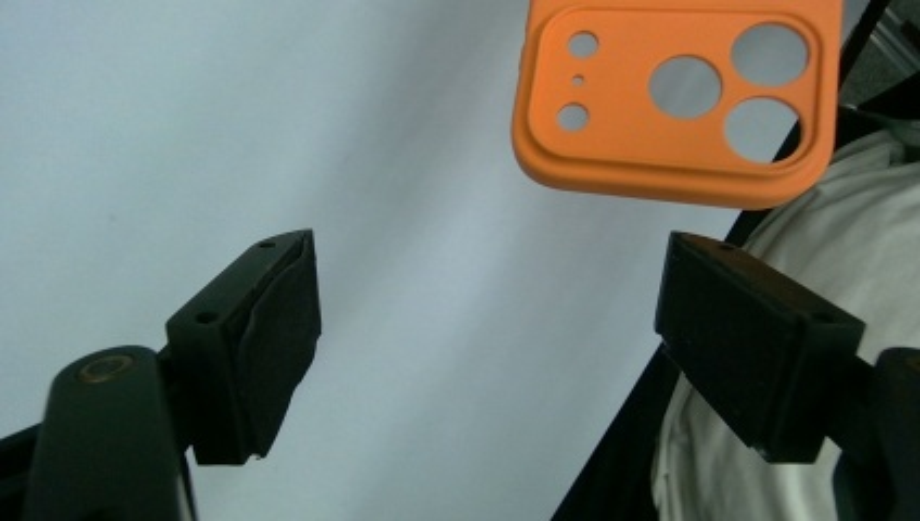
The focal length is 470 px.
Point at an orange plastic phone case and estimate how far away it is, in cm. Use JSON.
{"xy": [649, 155], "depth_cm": 11.3}
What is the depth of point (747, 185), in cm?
11.0
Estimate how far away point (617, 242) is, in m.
0.26
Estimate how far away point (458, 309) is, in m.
0.25
